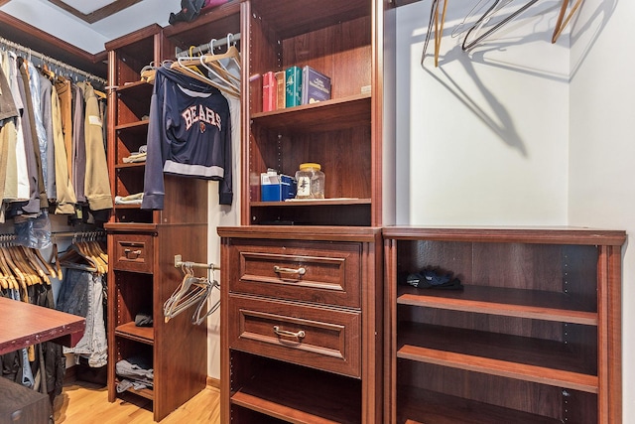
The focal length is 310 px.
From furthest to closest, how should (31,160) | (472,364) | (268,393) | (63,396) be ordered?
(63,396), (31,160), (268,393), (472,364)

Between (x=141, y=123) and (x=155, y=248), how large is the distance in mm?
739

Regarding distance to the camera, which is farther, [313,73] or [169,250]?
[169,250]

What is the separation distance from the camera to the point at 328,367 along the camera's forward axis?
1035mm

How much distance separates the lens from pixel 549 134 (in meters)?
1.21

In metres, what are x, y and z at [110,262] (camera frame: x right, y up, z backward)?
(-1.26, -0.31, -1.87)

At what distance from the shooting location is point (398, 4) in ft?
4.69

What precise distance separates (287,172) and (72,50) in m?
1.62

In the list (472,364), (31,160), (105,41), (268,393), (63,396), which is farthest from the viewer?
(105,41)

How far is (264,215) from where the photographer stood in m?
1.44

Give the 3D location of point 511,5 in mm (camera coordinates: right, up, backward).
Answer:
(803, 855, -1272)

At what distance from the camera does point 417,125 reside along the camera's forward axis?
1411 millimetres

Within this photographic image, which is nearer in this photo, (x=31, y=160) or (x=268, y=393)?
(x=268, y=393)

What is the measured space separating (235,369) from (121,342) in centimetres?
107

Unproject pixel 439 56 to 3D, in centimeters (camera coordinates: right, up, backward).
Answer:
(55, 70, -138)

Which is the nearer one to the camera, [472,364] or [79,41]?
[472,364]

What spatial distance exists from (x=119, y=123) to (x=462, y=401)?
2.38 metres

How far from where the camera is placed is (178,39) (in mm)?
1827

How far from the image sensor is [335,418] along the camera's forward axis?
3.76ft

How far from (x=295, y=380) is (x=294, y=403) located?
16cm

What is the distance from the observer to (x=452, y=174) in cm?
135

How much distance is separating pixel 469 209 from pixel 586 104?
52 cm

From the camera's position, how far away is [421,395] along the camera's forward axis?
1271 millimetres
